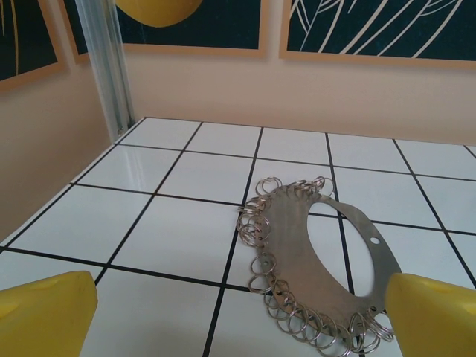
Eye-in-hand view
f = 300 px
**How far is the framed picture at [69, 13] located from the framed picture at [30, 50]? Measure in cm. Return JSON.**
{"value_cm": 9.3}

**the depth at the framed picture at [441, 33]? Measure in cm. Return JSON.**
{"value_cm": 38.5}

